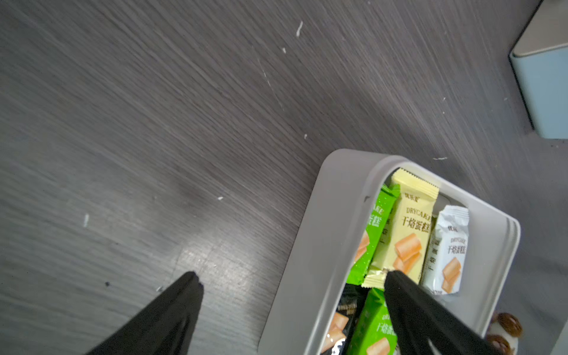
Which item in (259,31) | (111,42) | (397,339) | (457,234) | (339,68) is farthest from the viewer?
(457,234)

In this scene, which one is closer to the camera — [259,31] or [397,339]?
[397,339]

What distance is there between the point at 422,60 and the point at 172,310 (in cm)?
24.5

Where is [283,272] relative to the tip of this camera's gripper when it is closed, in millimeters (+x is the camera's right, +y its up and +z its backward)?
(-2, -24, -63)

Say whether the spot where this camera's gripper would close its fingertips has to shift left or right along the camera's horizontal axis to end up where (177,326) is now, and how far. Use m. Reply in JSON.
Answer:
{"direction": "left", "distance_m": 0.047}

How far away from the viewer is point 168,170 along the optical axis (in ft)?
0.39

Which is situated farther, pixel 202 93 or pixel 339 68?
pixel 339 68

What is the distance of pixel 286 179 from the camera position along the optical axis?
148 millimetres

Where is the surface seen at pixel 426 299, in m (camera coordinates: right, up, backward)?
(0.046, -0.039, -0.065)

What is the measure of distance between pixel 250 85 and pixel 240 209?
0.08 metres

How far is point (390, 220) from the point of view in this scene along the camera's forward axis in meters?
0.14

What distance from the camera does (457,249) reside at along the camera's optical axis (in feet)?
0.60

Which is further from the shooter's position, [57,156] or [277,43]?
[277,43]

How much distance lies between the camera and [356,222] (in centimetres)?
10.9

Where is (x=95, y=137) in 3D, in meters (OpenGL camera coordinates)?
(-0.100, 0.017, -0.104)

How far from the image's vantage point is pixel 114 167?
109mm

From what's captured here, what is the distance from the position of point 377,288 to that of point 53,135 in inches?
8.55

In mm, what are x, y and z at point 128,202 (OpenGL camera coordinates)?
(-90, -16, -113)

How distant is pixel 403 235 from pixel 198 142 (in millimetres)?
156

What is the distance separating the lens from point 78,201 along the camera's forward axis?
0.345 ft

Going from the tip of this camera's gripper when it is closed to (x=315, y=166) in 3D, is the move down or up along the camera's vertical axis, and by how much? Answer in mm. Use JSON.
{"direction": "up", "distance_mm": 55}

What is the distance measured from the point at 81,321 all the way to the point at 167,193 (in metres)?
0.08

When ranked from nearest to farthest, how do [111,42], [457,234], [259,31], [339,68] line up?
[111,42] < [259,31] < [339,68] < [457,234]

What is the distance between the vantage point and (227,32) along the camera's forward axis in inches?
4.69

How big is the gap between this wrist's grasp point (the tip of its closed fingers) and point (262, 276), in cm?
6.4

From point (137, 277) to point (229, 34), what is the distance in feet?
0.49

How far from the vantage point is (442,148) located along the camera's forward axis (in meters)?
0.21
